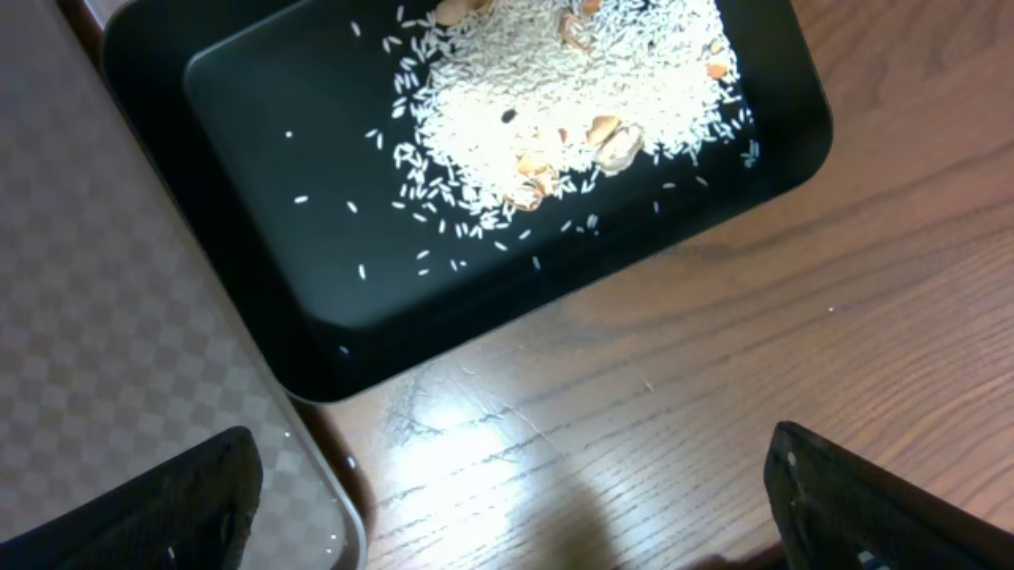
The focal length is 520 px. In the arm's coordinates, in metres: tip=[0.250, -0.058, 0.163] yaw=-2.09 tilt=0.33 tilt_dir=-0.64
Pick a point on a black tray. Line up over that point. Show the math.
Black tray: pixel (259, 62)
Spot straight below the gripper: (490, 323)
Error right in the image ~ -0.112 m
Error up in the image ~ 0.124 m
Image right, in the arm's axes = (cos(yaw), sin(yaw)) = (cos(-2.09), sin(-2.09)) = (-0.496, -0.868)
Image up, in the arm's axes = (-sin(yaw), cos(yaw)) = (0.868, -0.496)
Move = error right * image right + error up * image up = -0.112 * (-0.496, -0.868) + 0.124 * (0.868, -0.496) = (0.163, 0.036) m
Target = tip + move = (0.250, -0.058) + (0.163, 0.036) = (0.413, -0.022) m
Distance to move = sqrt(0.163**2 + 0.036**2) = 0.167 m
Lined up before moving (within 0.02 m)? 0.167 >= 0.02, so no
